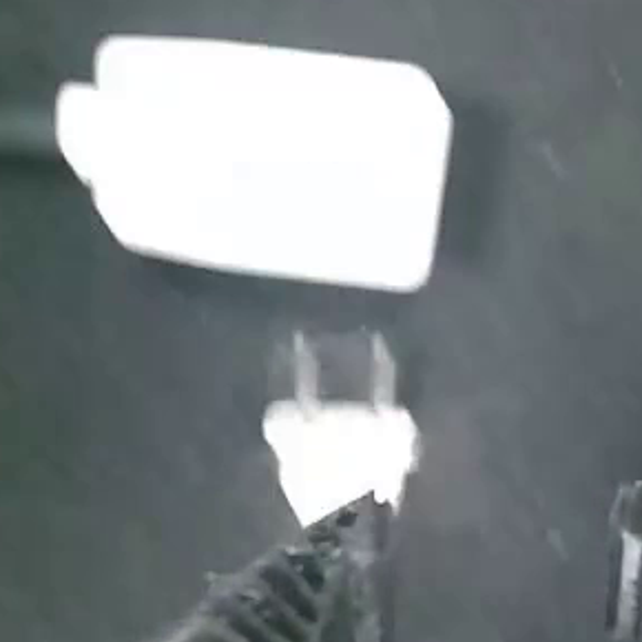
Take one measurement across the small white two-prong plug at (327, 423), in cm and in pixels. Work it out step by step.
True size: about 2.5 cm
Edges: (264, 436), (403, 408)
Size in pixels = sqrt((403 - 264)^2 + (436 - 408)^2) = 142 px
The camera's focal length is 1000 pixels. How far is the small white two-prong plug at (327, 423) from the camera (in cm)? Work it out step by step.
Distance from the camera = focal length * true size / size in pixels = 1000 * 2.5 / 142 = 17.6 cm
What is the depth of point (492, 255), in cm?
16.8
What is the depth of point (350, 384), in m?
0.175
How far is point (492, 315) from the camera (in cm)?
17.1
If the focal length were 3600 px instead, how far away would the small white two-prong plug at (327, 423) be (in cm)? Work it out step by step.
Distance from the camera = focal length * true size / size in pixels = 3600 * 2.5 / 142 = 63.4 cm
